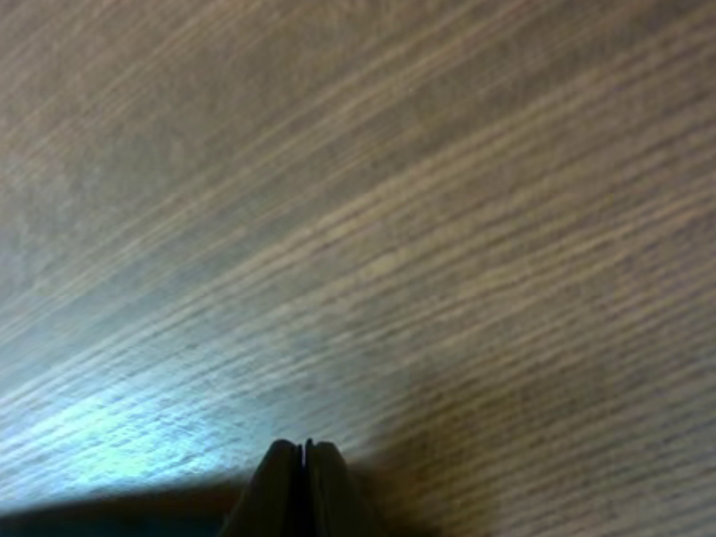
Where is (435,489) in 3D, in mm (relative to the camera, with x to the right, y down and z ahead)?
(16, 46, 109)

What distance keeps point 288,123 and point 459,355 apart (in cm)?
6.9

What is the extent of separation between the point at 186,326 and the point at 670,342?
0.106 metres

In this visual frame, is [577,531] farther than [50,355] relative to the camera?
No

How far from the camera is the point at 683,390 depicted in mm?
99

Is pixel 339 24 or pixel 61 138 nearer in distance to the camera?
pixel 339 24

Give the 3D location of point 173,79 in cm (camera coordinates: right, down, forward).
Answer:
(-5.2, -5.3, 14.2)

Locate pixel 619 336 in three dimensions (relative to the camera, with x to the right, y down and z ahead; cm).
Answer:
(4.9, 1.3, 10.3)

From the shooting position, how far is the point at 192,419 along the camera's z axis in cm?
12.8

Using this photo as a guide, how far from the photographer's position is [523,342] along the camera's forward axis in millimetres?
108

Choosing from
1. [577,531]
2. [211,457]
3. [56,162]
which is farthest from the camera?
[56,162]

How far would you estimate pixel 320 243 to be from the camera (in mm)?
123

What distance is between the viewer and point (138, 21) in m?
0.148

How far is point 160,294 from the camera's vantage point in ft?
0.444

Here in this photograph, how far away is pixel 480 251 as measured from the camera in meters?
0.112

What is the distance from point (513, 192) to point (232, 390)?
0.079 metres

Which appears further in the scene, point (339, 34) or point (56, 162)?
point (56, 162)

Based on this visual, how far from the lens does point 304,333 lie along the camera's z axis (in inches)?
4.79

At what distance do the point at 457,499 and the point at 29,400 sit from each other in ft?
0.409

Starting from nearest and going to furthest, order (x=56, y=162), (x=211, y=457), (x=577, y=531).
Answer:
(x=577, y=531)
(x=211, y=457)
(x=56, y=162)

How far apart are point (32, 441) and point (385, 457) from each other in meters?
0.107

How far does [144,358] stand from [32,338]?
4.3 centimetres

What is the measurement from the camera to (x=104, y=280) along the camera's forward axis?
141 mm
